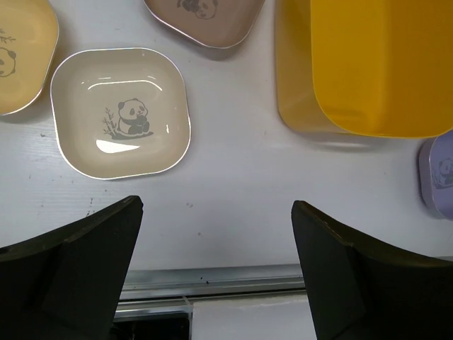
If this photo were rotated a quarter turn anticlockwise, which part would the yellow plate near column 29, row 24 end up in, top or bottom?
1. top
2. bottom
2
Which way, right or left, should you tell someone standing behind the camera and facing the same way to turn so the yellow plate near column 29, row 24 is straight ahead?
1. left
2. right
1
